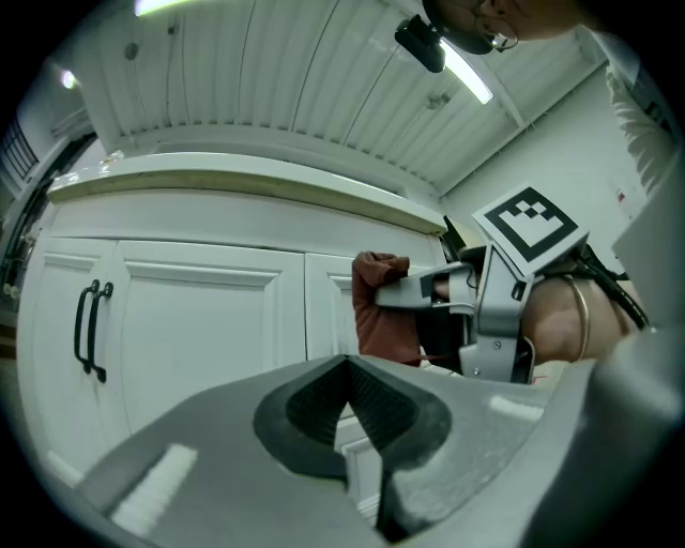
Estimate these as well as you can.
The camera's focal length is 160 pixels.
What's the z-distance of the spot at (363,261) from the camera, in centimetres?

Around 15.8cm.

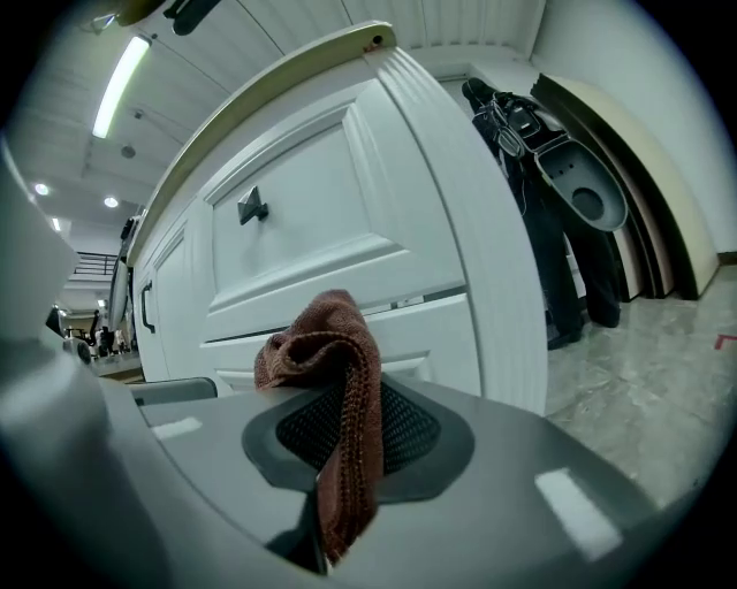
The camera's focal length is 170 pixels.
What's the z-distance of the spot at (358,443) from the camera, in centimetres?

Around 7.7cm.

